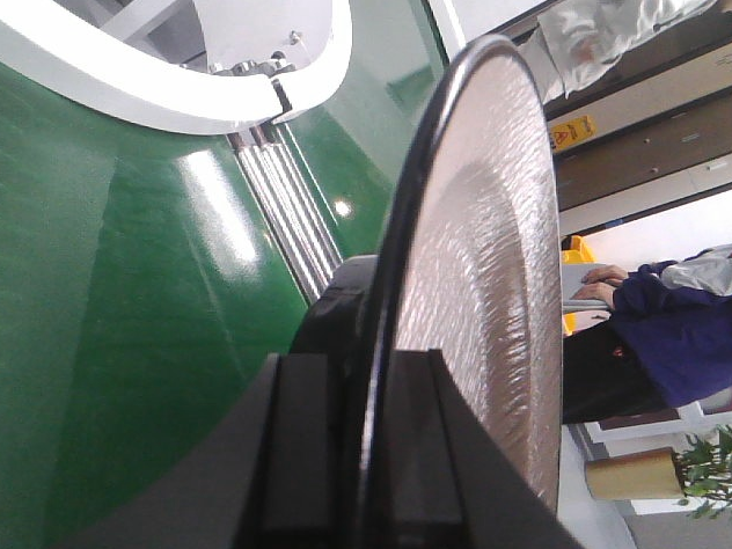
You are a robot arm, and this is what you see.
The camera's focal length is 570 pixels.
estimated depth of the spot at pixel x=444, y=367 (mm) = 106
the spot at pixel x=95, y=49 z-depth (mm) = 344
the spot at pixel x=26, y=217 z distance from camera (mm) = 309
the spot at pixel x=140, y=465 camera depth (mm) = 326
closer one (the spot at pixel x=500, y=477, the spot at pixel x=309, y=52) = spot at pixel x=500, y=477
depth at the spot at pixel x=246, y=411 (mm) = 90
Euclidean distance the spot at pixel x=309, y=52 to the spot at pixel x=500, y=477 (mm) = 665
